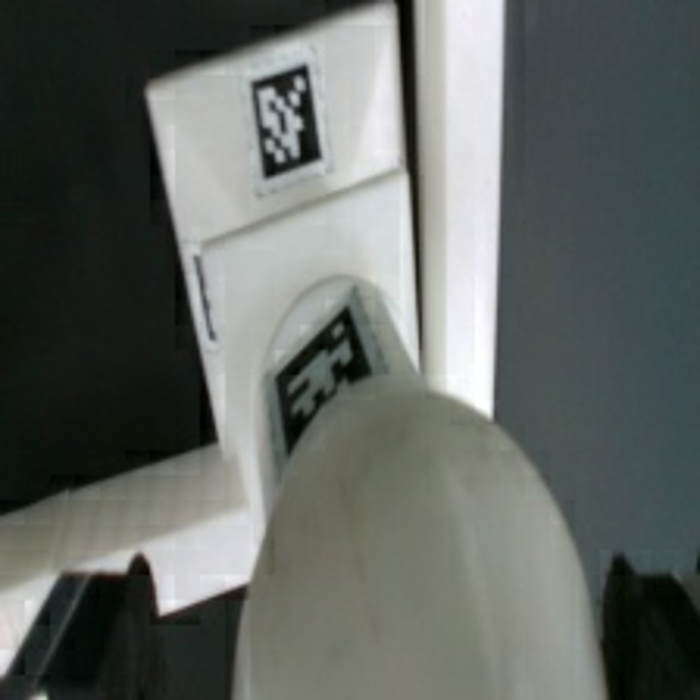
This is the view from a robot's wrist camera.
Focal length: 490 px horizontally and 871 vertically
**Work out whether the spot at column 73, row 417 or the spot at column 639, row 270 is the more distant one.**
the spot at column 639, row 270

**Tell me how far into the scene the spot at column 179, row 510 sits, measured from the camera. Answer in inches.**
7.5 in

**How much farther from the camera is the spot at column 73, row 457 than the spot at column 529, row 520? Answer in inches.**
4.7 in

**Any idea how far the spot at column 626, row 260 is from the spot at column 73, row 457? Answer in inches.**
9.8 in

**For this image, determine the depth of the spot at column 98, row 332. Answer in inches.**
7.4 in

